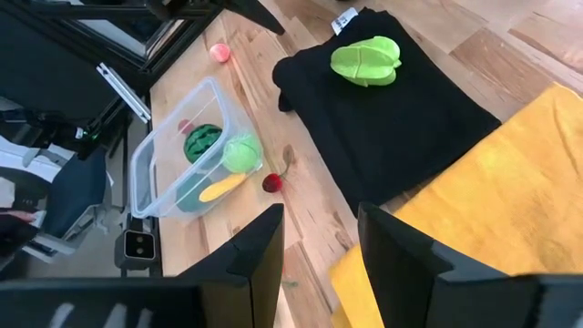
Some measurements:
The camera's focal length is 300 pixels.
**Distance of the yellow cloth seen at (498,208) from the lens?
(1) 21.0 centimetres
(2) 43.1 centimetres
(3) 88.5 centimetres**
1

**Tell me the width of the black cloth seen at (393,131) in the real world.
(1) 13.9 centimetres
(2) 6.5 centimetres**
1

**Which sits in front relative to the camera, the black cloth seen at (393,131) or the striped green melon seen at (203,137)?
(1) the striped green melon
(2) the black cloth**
2

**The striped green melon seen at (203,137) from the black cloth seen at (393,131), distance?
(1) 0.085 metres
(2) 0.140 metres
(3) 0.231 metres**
3

